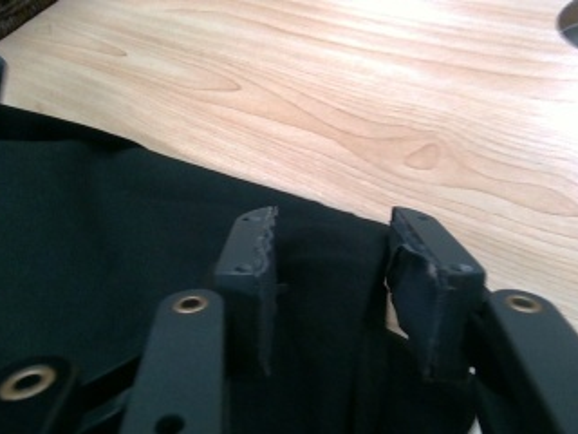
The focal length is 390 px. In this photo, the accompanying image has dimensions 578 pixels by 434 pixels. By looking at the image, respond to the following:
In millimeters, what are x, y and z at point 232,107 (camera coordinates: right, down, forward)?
(-29, -57, 205)

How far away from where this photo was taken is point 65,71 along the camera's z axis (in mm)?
267

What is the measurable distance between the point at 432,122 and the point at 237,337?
134 mm

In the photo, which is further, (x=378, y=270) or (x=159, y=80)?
(x=159, y=80)

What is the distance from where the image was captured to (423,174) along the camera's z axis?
0.509ft

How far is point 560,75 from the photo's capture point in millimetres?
164

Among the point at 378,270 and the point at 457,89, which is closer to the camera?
the point at 378,270

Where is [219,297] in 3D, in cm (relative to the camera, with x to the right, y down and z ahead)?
(-1.2, 1.4, 7.1)

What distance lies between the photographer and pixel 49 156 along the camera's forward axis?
188 mm

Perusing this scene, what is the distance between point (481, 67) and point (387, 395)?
0.505 ft

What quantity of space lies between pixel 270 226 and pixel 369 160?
0.09 metres

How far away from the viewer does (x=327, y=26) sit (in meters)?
0.22

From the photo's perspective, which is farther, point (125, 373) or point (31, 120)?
point (31, 120)

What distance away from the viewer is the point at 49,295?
0.488ft

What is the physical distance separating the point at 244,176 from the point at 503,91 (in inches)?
4.70

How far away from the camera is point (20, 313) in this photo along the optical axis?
0.460 feet

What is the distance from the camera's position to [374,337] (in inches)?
4.01
